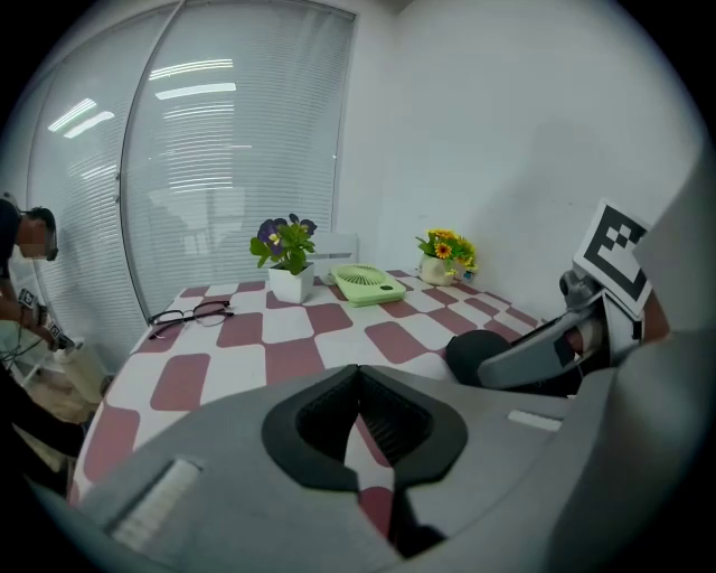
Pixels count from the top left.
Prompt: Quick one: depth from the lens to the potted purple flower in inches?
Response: Around 10.4 inches.

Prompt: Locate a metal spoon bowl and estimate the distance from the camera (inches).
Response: Not in frame.

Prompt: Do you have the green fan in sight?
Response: Yes.

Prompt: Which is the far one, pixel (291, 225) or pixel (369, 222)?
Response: Pixel (369, 222).

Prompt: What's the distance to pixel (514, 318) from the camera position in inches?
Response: Around 11.9 inches.

